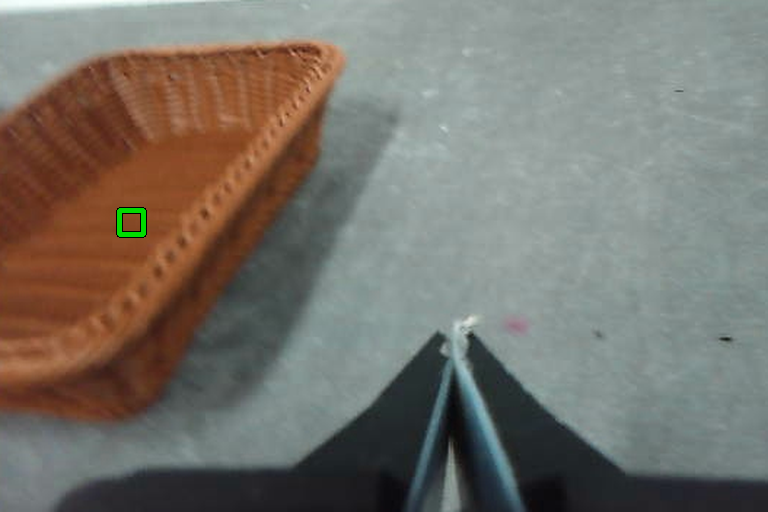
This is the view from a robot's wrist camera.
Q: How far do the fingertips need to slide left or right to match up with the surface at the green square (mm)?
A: 198 millimeters left
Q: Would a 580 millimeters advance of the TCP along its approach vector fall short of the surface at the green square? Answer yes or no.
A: no
